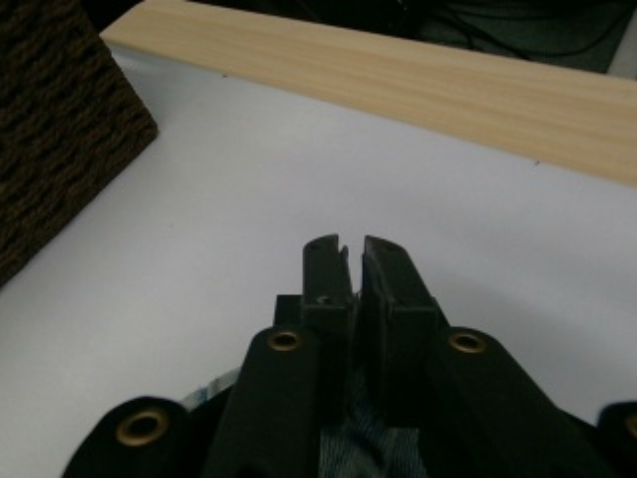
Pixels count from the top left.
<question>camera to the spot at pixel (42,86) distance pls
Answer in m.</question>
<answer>0.201 m</answer>
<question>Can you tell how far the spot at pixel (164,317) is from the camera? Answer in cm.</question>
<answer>19.5 cm</answer>
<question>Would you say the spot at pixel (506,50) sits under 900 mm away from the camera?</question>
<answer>No</answer>
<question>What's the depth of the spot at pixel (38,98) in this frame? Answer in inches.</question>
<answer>7.9 in</answer>
